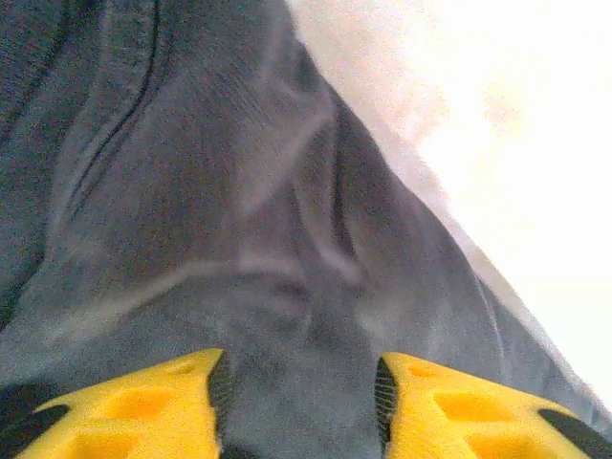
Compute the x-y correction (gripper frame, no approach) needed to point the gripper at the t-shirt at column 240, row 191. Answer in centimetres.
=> 1.9 centimetres to the left / 3.3 centimetres up.
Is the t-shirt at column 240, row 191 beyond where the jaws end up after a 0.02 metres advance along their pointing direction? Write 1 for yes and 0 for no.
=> 1
